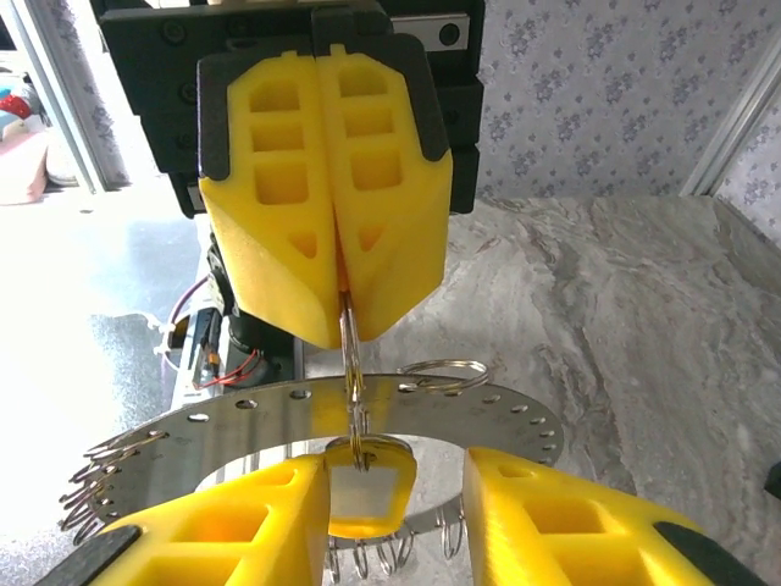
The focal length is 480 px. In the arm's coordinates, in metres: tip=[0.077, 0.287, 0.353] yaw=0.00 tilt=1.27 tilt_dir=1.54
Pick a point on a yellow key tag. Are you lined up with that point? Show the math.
Yellow key tag: at (370, 499)
Going straight down, the gripper lands at: (392, 500)
Error right in the picture ≈ -0.005 m
Error up in the picture ≈ 0.002 m
Picture right, in the arm's axes = (cos(yaw), sin(yaw)) = (cos(0.00), sin(0.00)) = (1.000, 0.000)
Picture up, in the arm's axes = (-sin(yaw), cos(yaw)) = (0.000, 1.000)
Move = error right * picture right + error up * picture up = -0.005 * (1.000, 0.000) + 0.002 * (0.000, 1.000) = (-0.005, 0.002) m
New position = tip + move = (0.077, 0.287) + (-0.005, 0.002) = (0.072, 0.289) m
Distance to move = sqrt((-0.005)^2 + 0.002^2) = 0.005 m
Lined up (within 0.02 m)? 0.005 < 0.02, so yes
